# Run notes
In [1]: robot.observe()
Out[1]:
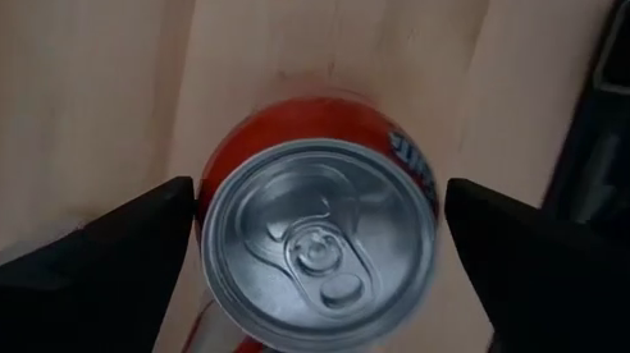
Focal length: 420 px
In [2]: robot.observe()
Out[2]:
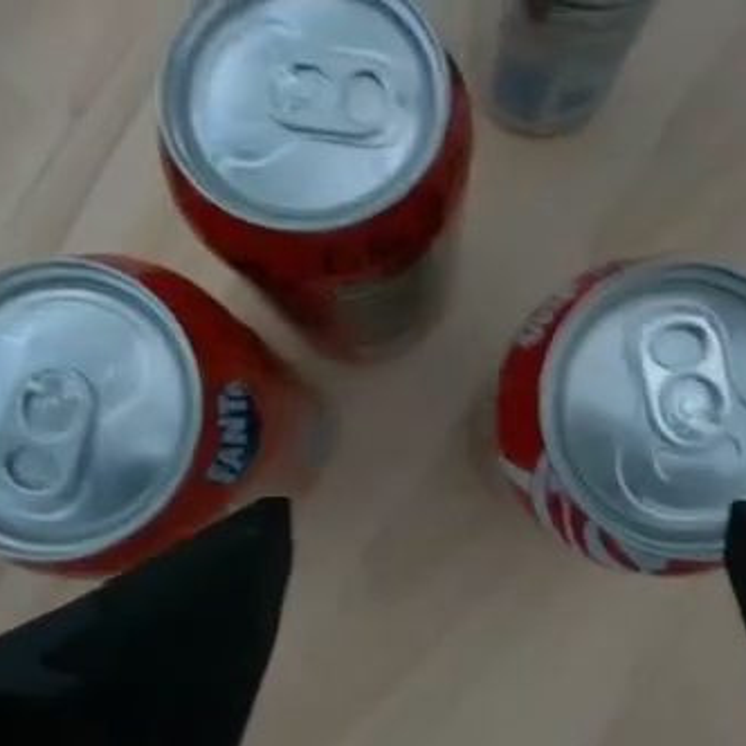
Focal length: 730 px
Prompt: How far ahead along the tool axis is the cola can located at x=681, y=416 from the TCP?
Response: Around 0.03 meters to go.

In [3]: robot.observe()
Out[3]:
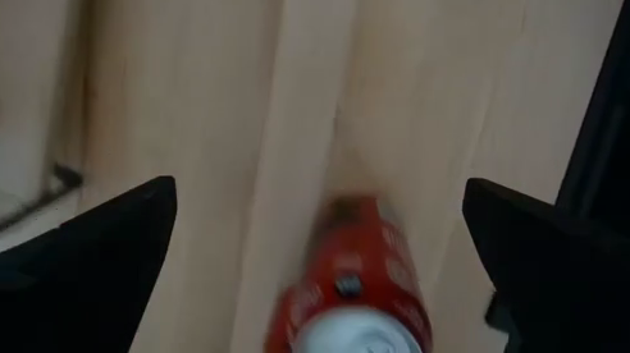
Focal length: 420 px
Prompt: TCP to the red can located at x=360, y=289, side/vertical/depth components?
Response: Shift 0.02 meters right, 0.07 meters down and 0.05 meters forward.

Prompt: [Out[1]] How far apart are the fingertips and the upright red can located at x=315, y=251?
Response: 0.02 meters in a straight line.

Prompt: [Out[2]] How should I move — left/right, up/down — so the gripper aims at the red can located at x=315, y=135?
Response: Move the gripper 0.04 meters left and 0.06 meters up.

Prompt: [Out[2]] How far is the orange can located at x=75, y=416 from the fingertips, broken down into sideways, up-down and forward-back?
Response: To get to the orange can located at x=75, y=416: 0.08 meters left, 0.01 meters up and 0.02 meters forward.

